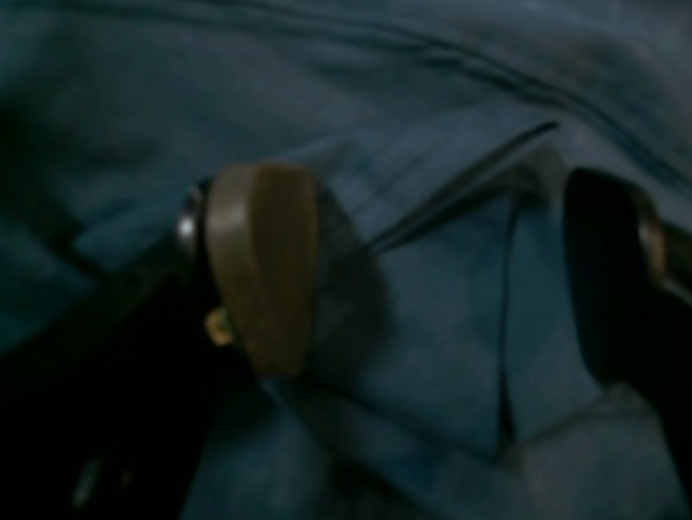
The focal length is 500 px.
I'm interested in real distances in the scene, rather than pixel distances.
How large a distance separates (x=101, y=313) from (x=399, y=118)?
2.38 inches

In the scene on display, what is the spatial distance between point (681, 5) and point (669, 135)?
0.025 metres

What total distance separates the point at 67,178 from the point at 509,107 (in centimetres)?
8.8

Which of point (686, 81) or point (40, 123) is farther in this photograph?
point (40, 123)

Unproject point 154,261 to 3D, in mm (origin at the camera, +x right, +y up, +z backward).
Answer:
(-27, 0, -79)

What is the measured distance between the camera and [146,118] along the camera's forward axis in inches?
4.14

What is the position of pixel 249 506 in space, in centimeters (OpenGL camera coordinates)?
(-1.9, -5.1, -11.2)

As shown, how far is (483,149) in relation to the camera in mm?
93

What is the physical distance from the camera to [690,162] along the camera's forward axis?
0.087 m

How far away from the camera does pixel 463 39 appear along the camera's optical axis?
8.9 centimetres

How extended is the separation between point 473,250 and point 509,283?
0.034 feet

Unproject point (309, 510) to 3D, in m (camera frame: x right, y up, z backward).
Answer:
(-0.007, -0.052, -0.110)

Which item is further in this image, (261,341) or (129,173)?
(129,173)

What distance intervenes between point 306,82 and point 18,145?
5.6 cm

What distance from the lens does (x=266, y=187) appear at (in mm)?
80

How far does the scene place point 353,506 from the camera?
0.113 meters

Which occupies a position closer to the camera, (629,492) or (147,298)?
(147,298)

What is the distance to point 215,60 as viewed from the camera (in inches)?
3.93

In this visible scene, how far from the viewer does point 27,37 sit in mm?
101

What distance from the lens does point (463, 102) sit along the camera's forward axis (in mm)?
95
